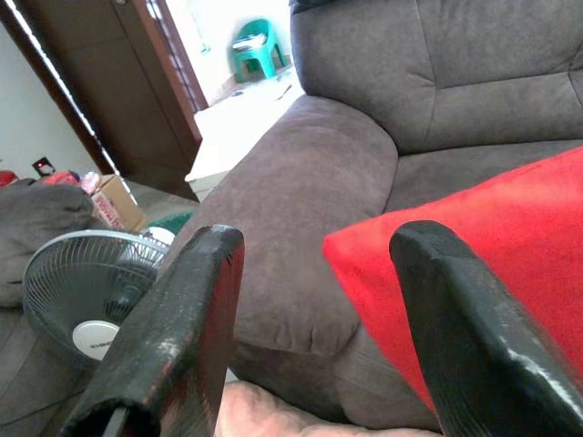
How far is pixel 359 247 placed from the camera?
0.323 m

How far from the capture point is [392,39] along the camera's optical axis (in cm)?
71.7

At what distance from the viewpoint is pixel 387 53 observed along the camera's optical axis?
2.383 feet

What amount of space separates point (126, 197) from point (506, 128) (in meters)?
1.045

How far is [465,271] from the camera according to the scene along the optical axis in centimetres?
7.0

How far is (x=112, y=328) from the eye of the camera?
0.616 m

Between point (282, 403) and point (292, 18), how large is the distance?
776 millimetres

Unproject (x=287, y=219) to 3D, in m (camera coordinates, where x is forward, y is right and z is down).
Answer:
(0.493, -0.008, 0.004)

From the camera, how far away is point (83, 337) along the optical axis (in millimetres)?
630

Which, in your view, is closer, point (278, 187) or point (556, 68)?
point (278, 187)

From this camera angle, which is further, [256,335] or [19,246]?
[19,246]

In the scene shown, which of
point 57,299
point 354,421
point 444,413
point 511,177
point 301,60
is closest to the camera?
point 444,413

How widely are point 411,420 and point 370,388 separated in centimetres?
6.6

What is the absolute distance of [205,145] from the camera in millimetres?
1378

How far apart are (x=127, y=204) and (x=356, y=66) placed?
0.814 metres

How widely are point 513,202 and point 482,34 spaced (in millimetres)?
558

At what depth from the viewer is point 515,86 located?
2.221 feet

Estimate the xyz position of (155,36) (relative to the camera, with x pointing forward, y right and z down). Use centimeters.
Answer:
(120.9, -45.2, -59.2)

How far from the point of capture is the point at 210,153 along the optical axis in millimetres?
1301

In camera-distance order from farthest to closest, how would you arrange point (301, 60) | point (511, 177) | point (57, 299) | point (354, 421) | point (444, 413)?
point (301, 60) → point (57, 299) → point (354, 421) → point (511, 177) → point (444, 413)

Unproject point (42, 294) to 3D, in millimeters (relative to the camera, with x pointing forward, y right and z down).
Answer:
(632, -431, 133)

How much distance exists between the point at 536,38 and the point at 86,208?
0.947m

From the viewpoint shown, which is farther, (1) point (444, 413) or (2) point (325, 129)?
(2) point (325, 129)
